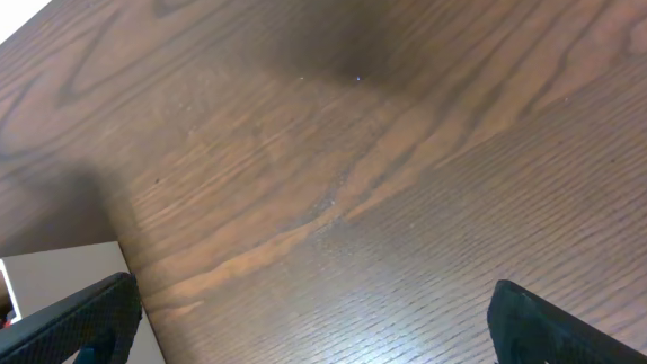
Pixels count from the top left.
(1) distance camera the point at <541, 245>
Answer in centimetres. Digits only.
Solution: 25.1
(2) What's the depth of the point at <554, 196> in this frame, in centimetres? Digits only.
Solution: 25.1
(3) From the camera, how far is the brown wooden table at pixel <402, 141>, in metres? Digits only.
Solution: 0.276
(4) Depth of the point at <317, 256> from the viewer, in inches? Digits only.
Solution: 11.2
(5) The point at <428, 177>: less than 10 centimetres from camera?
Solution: no
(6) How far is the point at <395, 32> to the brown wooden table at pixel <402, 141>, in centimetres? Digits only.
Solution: 8.6
